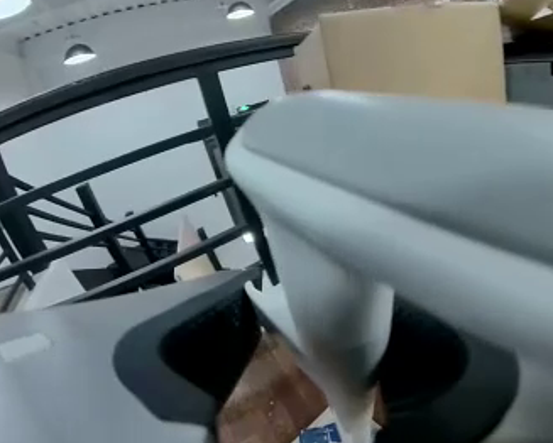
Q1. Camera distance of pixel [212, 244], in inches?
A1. About 34.3 inches.

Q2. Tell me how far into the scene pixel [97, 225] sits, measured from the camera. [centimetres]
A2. It's about 301.0 centimetres away.

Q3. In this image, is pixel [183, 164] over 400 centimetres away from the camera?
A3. Yes.

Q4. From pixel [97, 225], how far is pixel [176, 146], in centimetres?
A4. That's roughly 303.1 centimetres.

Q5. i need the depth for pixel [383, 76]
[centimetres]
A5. 19.6 centimetres from the camera.

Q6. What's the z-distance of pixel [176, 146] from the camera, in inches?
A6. Approximately 27.9 inches.

